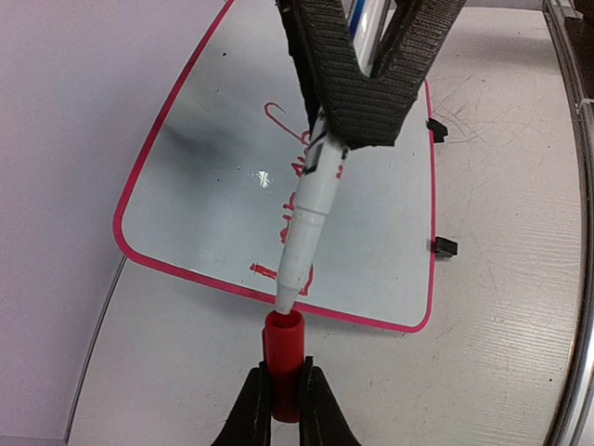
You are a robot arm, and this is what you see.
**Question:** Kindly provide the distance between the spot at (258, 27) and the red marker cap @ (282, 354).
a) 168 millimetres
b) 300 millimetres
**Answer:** b) 300 millimetres

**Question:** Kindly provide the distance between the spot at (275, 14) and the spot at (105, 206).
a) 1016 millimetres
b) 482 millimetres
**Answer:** b) 482 millimetres

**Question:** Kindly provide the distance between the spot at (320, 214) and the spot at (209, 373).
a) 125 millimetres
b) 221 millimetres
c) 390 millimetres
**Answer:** c) 390 millimetres

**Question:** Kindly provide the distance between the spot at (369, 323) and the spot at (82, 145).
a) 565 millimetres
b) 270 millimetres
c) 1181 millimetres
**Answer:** a) 565 millimetres

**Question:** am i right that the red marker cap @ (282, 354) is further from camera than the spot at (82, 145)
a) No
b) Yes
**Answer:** a) No

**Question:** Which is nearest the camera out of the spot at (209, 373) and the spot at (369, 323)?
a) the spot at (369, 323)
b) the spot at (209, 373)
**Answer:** a) the spot at (369, 323)

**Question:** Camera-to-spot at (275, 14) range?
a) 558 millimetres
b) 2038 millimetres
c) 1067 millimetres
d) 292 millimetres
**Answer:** d) 292 millimetres

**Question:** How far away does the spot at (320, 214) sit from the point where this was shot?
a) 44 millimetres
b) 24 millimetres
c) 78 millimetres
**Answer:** c) 78 millimetres

